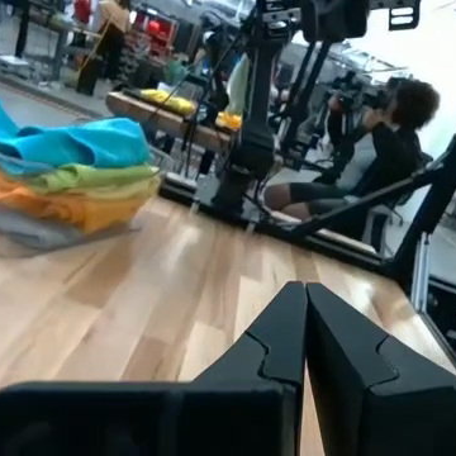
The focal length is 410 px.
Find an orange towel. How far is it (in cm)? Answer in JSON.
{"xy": [91, 214], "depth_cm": 48.3}
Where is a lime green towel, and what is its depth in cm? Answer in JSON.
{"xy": [72, 176], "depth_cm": 45.0}
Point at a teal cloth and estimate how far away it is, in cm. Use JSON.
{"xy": [103, 143], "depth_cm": 48.6}
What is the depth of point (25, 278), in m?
0.40
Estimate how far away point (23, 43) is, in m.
5.08
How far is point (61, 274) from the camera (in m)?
0.42
